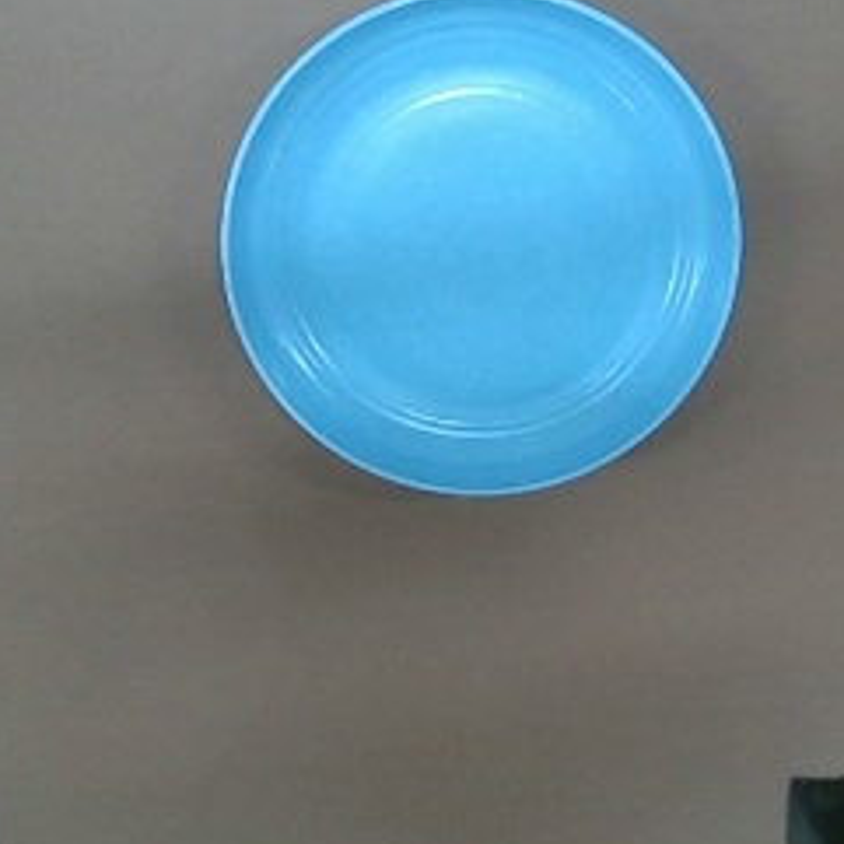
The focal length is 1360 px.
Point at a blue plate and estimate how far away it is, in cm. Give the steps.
Position in the image: (485, 194)
Opposite edges: (222, 239), (740, 239)
Apparent span = 740 − 222 = 518 px
True span ≈ 19.7 cm
Depth = focal length × true span ÷ apparent span = 1360 × 19.7 ÷ 518 = 51.7 cm
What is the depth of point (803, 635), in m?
0.586
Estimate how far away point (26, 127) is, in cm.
52.2
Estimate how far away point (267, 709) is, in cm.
58.0
